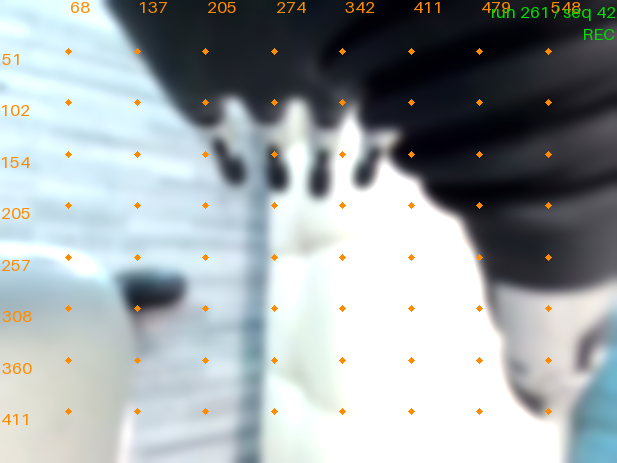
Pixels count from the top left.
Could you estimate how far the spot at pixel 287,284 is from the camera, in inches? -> 16.9 in
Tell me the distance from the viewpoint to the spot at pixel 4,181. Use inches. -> 17.4 in
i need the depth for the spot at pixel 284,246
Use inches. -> 17.8 in
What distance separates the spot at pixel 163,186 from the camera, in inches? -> 21.5 in
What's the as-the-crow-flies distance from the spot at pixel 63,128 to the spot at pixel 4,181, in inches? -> 4.8 in
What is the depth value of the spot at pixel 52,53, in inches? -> 19.6 in
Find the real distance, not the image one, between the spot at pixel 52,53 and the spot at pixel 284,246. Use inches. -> 20.8 in
